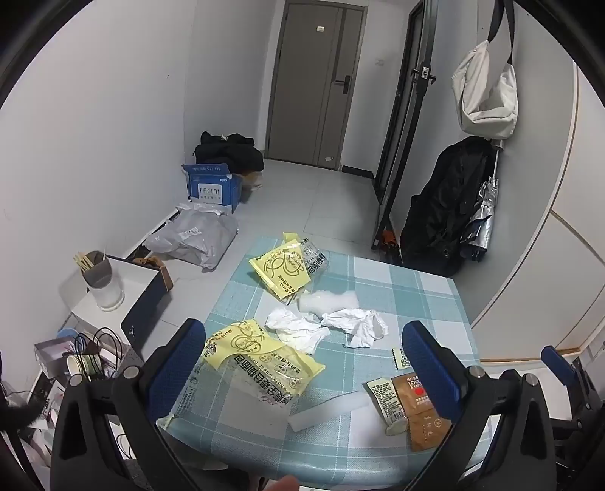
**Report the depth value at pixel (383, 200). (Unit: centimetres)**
157.5 centimetres.

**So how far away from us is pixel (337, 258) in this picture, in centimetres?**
45.3 centimetres.

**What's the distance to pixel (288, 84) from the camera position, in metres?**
1.964 metres.

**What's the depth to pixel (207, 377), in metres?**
0.238 metres.

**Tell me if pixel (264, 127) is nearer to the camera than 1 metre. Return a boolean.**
False

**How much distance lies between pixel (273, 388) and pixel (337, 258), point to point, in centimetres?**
29.1 centimetres.

